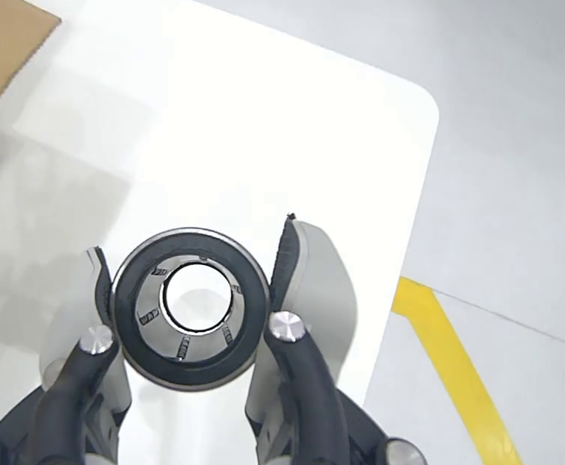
Question: How distant is the surface at (78, 115) from the black-rimmed metal sleeve at pixel (186, 348)? Roughly is fine.
Answer: About 269mm.

Question: How far would I have to move to get from the surface at (363, 193) to the surface at (510, 145) in a straight line? Roughly is fine.
Answer: About 1102mm.

Question: please estimate depth for the black-rimmed metal sleeve at pixel (186, 348)
Roughly is fine.
Answer: About 99mm.

Question: What's the z-distance of the surface at (557, 228) from the camera? Roughly is fine.
Answer: About 1187mm.

Question: depth from camera for the surface at (314, 391)
Roughly is fine.
Answer: About 76mm.

Question: Next: the surface at (78, 115) or the surface at (510, 145), which is closer to the camera?
Answer: The surface at (78, 115).

Question: If you stretched a string from the surface at (314, 391) straight to the surface at (36, 285), how long would it be? Roughly is fine.
Answer: About 258mm.

